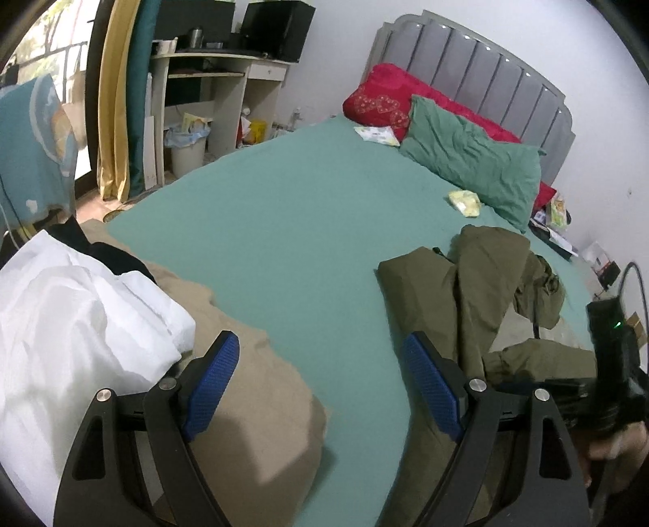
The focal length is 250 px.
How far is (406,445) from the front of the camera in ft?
0.598

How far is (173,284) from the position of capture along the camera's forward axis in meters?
0.175

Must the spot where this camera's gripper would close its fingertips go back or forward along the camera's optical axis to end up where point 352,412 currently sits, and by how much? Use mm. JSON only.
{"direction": "forward", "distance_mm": 70}

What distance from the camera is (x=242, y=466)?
100 millimetres

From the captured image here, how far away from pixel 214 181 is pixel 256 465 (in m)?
0.431

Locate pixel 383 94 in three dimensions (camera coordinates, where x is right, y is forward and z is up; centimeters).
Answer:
(29.3, 95.4, 80.4)

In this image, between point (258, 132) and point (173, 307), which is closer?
point (173, 307)

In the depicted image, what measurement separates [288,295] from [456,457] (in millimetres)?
246

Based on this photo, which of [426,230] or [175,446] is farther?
[426,230]

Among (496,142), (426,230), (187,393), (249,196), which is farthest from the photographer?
(496,142)

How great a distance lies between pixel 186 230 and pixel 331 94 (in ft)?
5.167

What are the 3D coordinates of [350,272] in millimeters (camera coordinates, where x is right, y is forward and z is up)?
(38, 330, -10)

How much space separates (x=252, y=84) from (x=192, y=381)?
180.3cm

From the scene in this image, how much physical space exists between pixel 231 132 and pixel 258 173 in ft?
3.636

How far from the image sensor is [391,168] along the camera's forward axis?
2.293ft

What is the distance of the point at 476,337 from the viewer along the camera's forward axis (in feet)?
0.844

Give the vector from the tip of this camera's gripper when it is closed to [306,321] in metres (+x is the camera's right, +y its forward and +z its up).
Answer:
(-0.016, 0.129, -0.025)

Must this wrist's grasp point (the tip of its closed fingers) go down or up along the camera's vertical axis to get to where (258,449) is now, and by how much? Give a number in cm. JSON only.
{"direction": "down", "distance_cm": 7.1}

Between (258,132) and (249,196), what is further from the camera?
(258,132)

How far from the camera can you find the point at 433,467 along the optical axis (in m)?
0.147

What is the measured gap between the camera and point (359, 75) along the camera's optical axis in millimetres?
1268

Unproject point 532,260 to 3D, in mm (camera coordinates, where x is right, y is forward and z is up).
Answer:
(440, 384, 11)

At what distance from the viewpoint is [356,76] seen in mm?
1277

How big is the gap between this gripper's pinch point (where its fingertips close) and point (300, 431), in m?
0.076

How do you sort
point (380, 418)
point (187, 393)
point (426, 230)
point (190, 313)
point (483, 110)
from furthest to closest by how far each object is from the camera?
point (483, 110)
point (426, 230)
point (380, 418)
point (190, 313)
point (187, 393)

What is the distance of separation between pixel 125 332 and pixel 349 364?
0.659ft

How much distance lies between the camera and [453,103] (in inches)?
38.87
